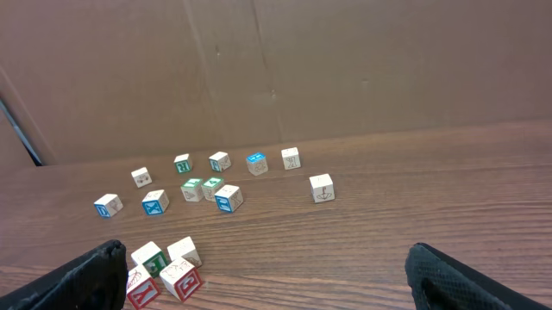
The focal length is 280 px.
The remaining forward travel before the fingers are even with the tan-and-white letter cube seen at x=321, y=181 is 29.3 centimetres.
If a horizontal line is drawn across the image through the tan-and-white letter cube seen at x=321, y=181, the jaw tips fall below it.
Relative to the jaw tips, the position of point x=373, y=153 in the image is higher.
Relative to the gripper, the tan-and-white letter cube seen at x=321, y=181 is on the right.
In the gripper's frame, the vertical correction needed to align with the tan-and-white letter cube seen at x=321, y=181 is 14.0 centimetres down.
